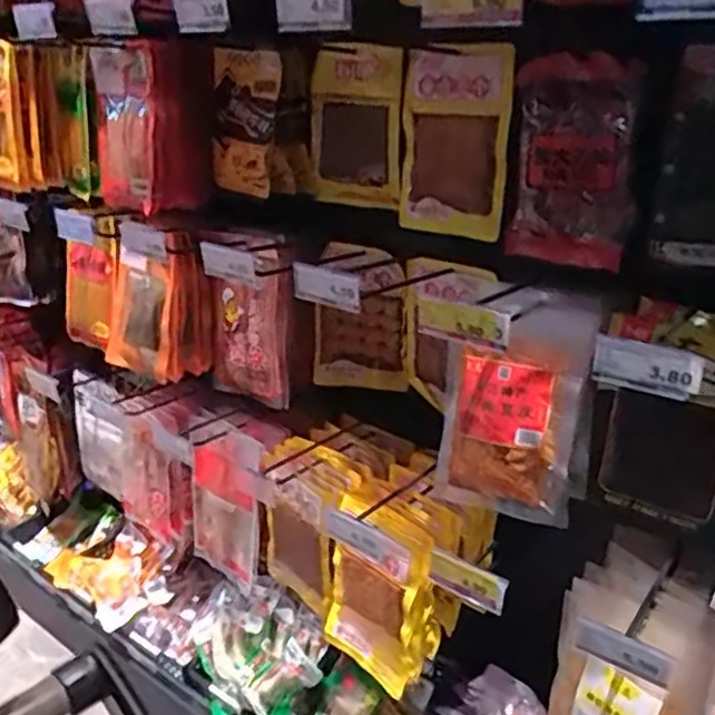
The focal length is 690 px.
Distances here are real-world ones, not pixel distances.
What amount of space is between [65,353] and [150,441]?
48.9 centimetres

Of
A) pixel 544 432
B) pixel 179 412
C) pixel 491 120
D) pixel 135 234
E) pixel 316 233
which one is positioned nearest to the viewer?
pixel 544 432

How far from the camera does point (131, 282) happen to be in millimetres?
1239

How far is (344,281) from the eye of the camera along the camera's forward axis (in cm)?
78.1

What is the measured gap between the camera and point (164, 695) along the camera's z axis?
4.310ft

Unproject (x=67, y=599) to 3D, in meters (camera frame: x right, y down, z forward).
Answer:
(-0.613, 0.512, 1.461)

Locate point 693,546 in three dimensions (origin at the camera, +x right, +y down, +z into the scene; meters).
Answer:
(0.461, 0.259, 0.949)

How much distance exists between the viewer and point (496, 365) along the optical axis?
81.9 centimetres

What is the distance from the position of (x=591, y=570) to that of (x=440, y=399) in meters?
0.357

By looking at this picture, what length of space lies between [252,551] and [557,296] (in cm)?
70.0

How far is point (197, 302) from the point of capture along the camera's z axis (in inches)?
48.14

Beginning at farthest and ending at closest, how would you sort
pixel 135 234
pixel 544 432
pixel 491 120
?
pixel 135 234 > pixel 491 120 > pixel 544 432

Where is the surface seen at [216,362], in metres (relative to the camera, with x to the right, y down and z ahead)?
(-0.254, 0.009, 1.244)

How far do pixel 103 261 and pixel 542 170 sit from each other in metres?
0.819

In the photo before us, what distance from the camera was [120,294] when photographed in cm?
127.0

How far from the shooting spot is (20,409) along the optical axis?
1.534 meters

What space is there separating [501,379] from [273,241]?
0.470 metres

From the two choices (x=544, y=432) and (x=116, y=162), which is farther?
(x=116, y=162)

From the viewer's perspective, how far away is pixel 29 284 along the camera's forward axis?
4.900 feet

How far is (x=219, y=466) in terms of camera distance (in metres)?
1.224

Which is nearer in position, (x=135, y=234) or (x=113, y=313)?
(x=135, y=234)

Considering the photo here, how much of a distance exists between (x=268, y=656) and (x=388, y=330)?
63.1 centimetres
